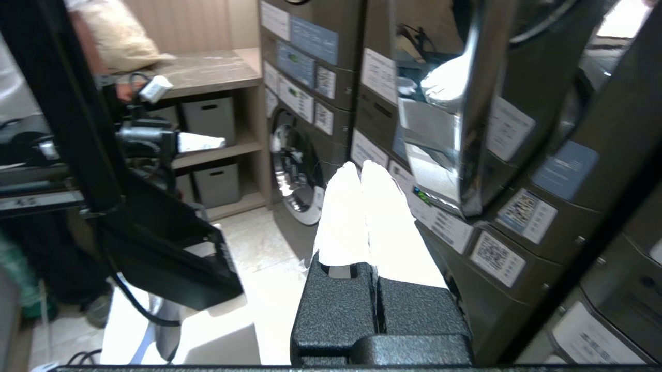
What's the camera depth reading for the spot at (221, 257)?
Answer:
0.33 metres
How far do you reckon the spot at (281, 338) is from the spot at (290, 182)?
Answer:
0.71 metres
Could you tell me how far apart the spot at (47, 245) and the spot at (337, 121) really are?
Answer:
1.17 metres
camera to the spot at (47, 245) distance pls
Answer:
1.25 metres
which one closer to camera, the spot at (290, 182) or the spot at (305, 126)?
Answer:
the spot at (305, 126)
